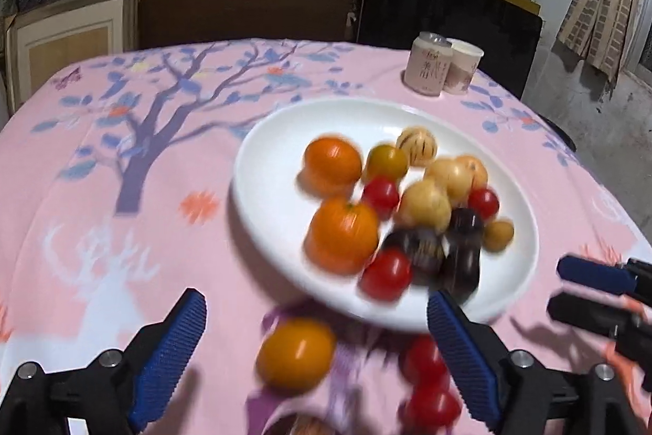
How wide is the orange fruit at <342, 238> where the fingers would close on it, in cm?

4.4 cm

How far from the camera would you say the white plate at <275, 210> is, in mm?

239 mm

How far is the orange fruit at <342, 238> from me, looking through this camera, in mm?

190 mm

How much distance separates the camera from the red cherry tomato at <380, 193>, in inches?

9.3 in

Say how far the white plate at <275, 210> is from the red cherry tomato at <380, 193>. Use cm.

7.9 cm

